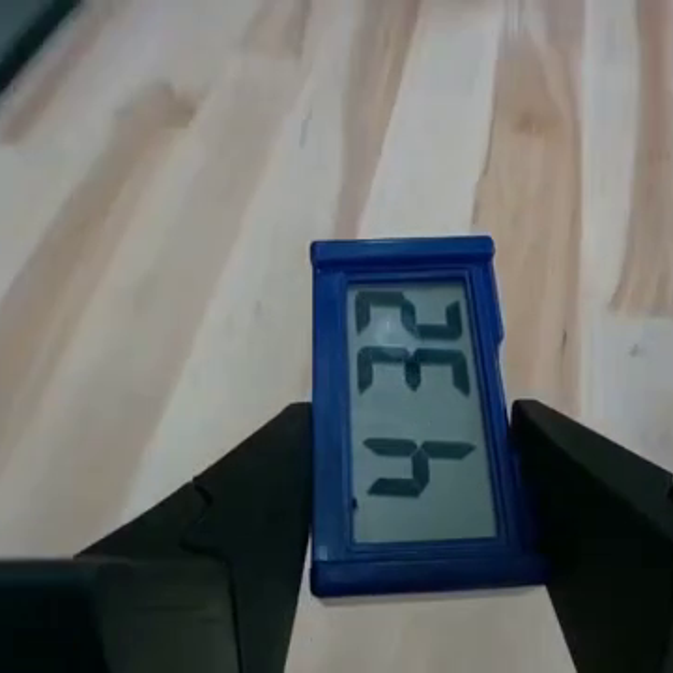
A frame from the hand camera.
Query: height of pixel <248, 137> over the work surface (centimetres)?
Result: Its height is 0.0 cm.
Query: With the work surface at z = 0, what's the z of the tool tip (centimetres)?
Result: I'd estimate 8.0 cm.
